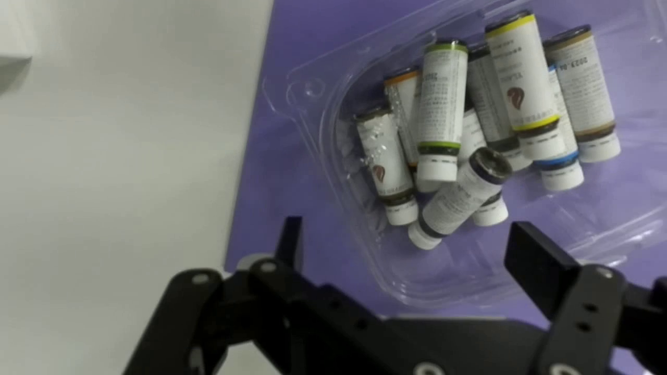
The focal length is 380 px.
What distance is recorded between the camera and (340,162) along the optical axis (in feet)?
0.865

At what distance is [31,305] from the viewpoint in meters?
0.325

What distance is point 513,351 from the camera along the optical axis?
0.282 ft

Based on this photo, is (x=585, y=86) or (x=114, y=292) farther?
(x=114, y=292)

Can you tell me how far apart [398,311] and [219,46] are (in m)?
0.228

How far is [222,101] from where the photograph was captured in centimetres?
26.3

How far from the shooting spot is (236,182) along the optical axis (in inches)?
10.91

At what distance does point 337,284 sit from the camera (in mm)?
290

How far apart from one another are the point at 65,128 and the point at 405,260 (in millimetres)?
266

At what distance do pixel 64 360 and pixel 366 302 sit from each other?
27.4 cm

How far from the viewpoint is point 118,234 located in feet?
0.980

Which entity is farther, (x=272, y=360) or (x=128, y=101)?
(x=128, y=101)

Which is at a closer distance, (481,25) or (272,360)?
(272,360)

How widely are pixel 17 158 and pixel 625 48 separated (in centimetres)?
42.2

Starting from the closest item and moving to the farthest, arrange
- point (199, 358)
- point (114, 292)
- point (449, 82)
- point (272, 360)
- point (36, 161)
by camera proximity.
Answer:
point (199, 358), point (272, 360), point (449, 82), point (36, 161), point (114, 292)

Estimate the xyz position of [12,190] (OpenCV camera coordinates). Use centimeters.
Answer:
(-25.1, 0.1, 29.7)

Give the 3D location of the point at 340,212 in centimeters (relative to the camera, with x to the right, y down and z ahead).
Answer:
(0.3, 1.7, 27.5)

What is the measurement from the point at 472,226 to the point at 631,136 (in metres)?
0.112

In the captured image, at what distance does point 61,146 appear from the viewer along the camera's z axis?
0.283 metres

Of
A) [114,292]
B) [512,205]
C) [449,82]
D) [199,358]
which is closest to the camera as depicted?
[199,358]

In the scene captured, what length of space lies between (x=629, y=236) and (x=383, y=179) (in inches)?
6.86

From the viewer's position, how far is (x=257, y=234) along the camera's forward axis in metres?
0.286

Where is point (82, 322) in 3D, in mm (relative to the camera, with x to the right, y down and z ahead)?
(-214, 113, 325)
